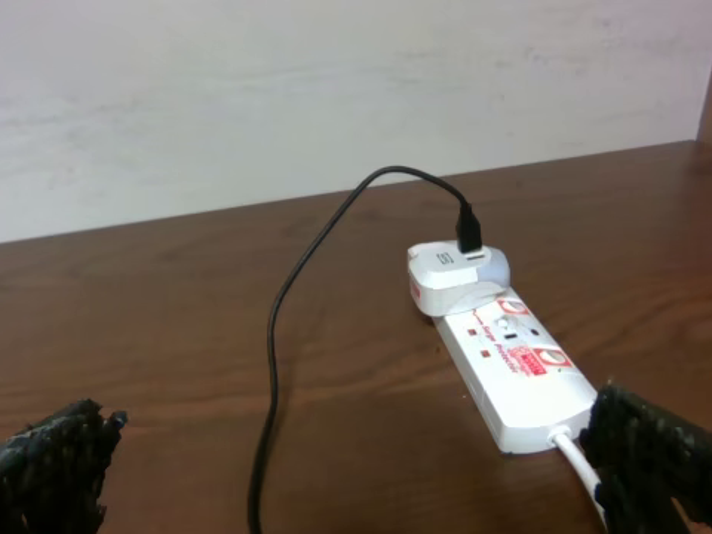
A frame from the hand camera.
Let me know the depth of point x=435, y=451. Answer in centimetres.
28.4 centimetres

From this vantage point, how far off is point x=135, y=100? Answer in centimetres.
52.9 centimetres

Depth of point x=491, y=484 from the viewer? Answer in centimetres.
26.4 centimetres

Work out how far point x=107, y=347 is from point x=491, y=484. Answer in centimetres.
31.3 centimetres

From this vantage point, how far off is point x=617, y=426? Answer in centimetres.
8.7 centimetres

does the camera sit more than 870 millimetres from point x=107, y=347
No

